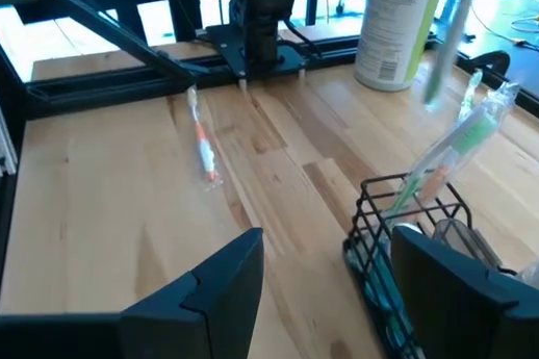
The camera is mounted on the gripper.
> Should you shift left or right to be lined up with the wrapped toothbrush located at (203, 150)?
1: left
2: right
1
> How far ahead of the fingertips is the station located at (378, 267), measured along the gripper's pointing direction?
1: 5.1 inches
2: 9.7 inches
1
> How deep is the wrapped toothbrush located at (203, 150) relative to the fingertips, in the gripper's pointing direction?
1: 5.4 inches
2: 8.3 inches
3: 12.7 inches
3
